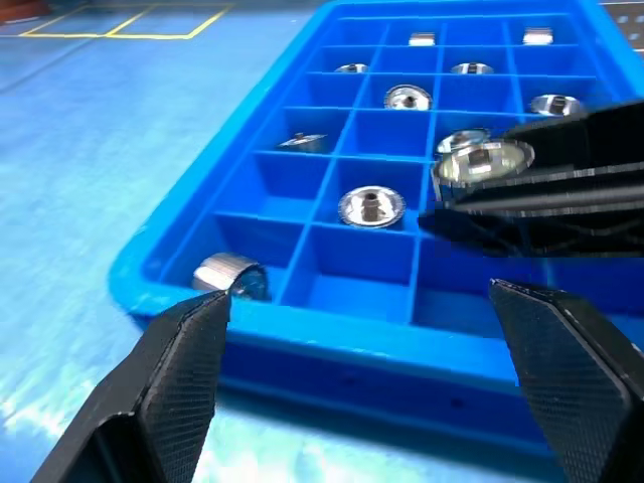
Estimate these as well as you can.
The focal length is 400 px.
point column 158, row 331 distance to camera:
76 mm.
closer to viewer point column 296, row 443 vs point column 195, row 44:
Point column 296, row 443.
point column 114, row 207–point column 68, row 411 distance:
143 mm.
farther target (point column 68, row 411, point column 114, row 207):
Point column 114, row 207.
